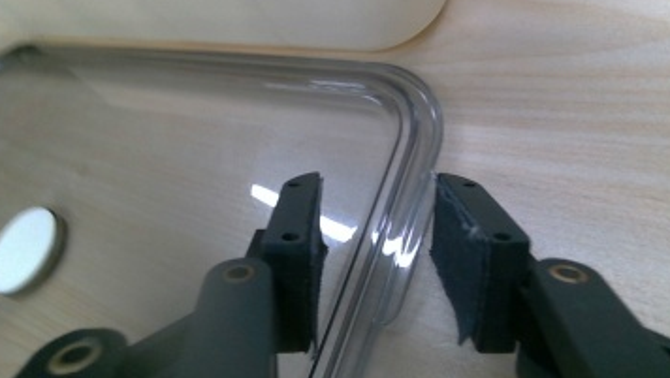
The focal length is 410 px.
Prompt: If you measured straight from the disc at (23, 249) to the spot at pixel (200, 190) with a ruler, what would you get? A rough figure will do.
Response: Approx. 8 centimetres

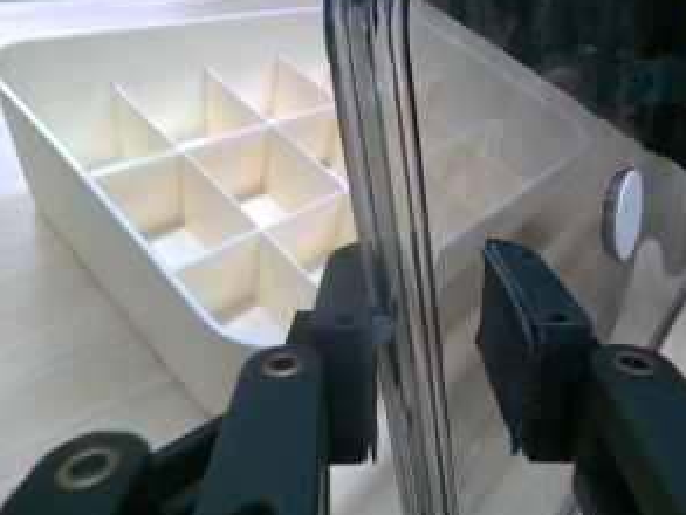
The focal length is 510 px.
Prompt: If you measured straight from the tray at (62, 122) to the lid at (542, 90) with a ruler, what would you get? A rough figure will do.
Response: Approx. 24 centimetres

